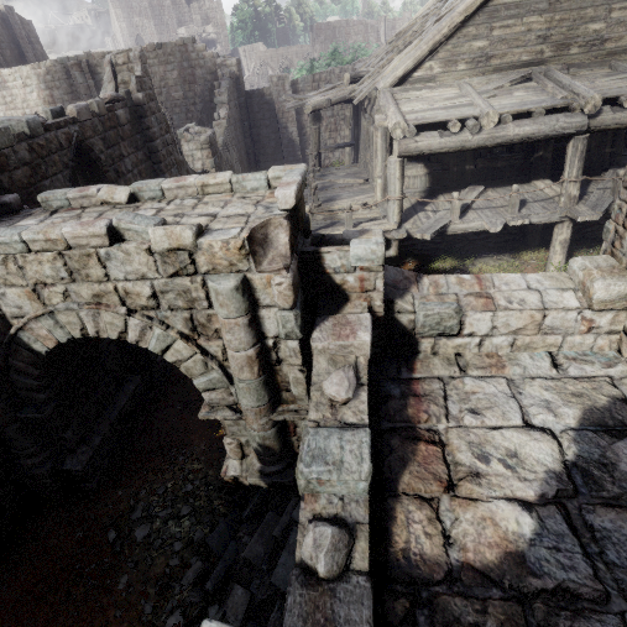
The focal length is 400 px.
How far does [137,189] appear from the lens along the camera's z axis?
609 cm

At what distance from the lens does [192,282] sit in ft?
16.1

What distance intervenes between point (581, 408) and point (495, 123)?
7501 mm

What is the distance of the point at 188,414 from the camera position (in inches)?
351

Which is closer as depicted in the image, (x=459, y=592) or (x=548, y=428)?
(x=459, y=592)

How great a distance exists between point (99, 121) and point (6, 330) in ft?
23.2

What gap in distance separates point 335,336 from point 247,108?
1039 inches

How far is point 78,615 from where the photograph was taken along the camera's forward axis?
5.78m

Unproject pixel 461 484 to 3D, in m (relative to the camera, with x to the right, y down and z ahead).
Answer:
(1.69, 1.95, 4.68)

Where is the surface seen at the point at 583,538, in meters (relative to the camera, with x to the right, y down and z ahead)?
(2.65, 2.21, 4.09)

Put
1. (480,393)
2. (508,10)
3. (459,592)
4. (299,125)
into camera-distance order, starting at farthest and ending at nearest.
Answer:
(299,125)
(508,10)
(480,393)
(459,592)

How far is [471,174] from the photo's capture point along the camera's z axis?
40.8ft

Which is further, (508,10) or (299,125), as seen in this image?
(299,125)

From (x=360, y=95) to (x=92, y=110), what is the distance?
7572 mm

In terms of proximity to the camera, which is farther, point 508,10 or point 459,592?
point 508,10

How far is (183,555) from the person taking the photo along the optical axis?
6.30 metres

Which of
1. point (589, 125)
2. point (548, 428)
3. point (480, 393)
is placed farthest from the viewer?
point (589, 125)

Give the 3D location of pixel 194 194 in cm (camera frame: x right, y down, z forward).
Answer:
(-187, -187, 608)

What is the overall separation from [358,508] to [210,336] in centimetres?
279

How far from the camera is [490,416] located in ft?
17.7

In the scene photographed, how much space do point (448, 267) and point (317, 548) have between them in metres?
11.0

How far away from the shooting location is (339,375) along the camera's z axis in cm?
492

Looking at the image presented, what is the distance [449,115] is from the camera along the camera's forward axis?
996 cm
